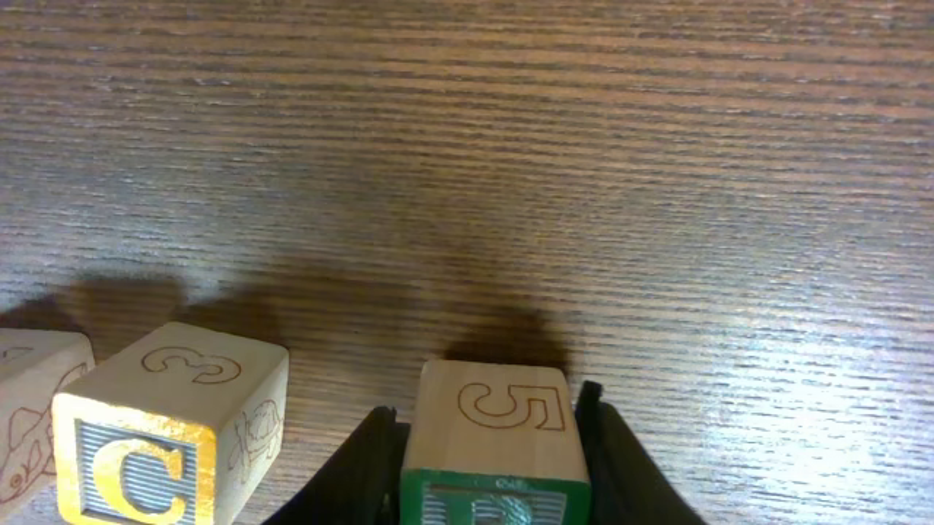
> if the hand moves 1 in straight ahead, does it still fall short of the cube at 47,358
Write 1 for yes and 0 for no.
0
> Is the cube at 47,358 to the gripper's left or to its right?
Hmm, left.
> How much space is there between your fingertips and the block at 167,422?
Around 5.3 cm to the block at 167,422.
